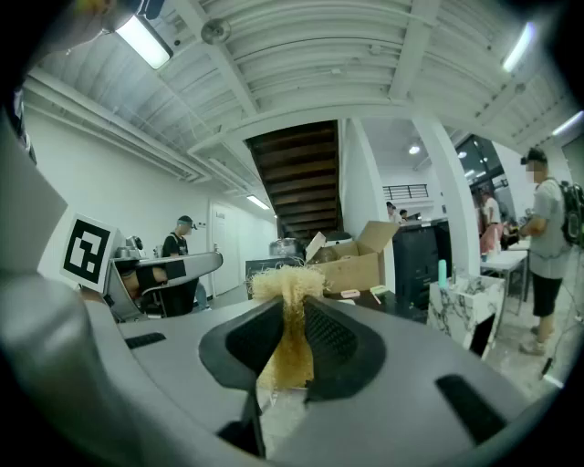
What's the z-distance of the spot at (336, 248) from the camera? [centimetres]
146.4 cm
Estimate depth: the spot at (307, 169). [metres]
2.009 m
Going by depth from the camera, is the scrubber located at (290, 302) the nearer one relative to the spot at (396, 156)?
yes
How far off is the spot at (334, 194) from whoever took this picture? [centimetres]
235.2 cm
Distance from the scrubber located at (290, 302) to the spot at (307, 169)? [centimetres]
217.2 cm
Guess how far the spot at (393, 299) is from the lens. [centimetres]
67.2 cm
